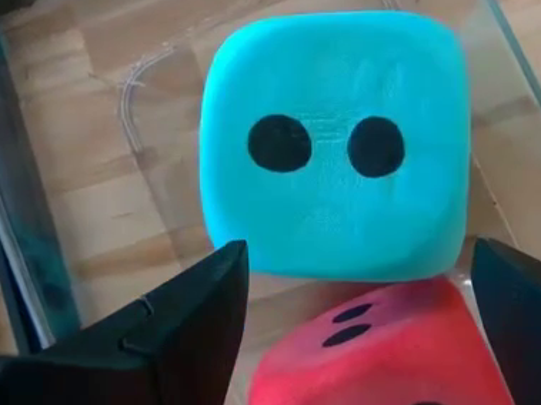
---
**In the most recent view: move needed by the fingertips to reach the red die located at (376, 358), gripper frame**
right by 0.6 centimetres, then down by 3.8 centimetres, then forward by 0.9 centimetres

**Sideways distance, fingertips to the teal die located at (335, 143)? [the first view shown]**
left by 0.6 centimetres

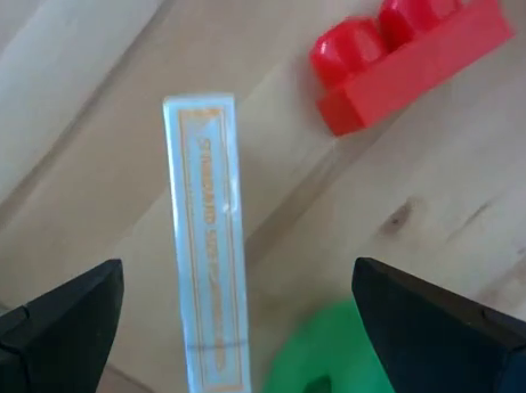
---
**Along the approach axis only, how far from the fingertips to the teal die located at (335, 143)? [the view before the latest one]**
2.9 centimetres

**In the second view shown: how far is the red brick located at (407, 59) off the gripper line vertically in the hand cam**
up by 6.1 centimetres

